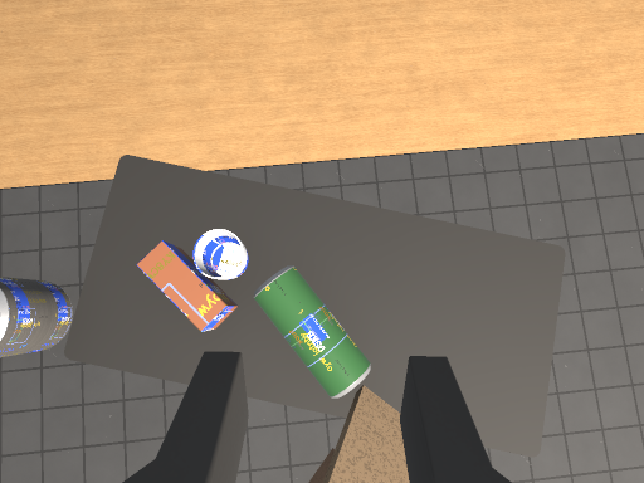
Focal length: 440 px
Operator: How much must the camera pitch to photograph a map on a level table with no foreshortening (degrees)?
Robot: 8
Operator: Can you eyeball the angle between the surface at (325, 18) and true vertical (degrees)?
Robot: 90
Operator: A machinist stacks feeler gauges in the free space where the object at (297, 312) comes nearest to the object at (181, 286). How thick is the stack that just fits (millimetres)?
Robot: 21
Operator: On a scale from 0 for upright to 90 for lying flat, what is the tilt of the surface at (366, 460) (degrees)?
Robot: 33
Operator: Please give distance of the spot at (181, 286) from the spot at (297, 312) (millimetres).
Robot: 112
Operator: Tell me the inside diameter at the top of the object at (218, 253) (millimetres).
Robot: 45
